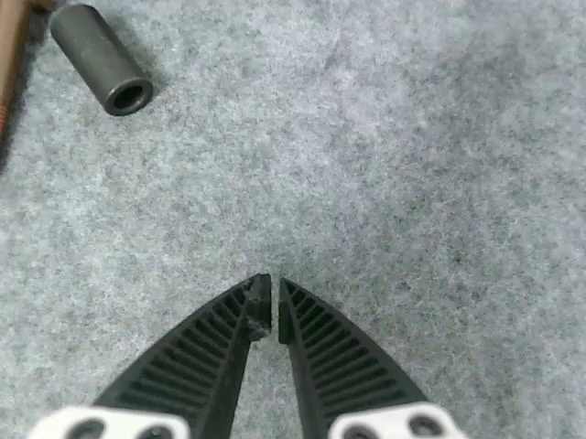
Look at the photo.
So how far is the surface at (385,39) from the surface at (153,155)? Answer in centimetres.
9.3cm
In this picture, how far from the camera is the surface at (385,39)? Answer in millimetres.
150mm
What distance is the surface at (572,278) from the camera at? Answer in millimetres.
140mm
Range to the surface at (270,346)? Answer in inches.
5.4in
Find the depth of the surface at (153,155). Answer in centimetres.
14.5cm
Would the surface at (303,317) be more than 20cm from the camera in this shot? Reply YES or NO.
NO
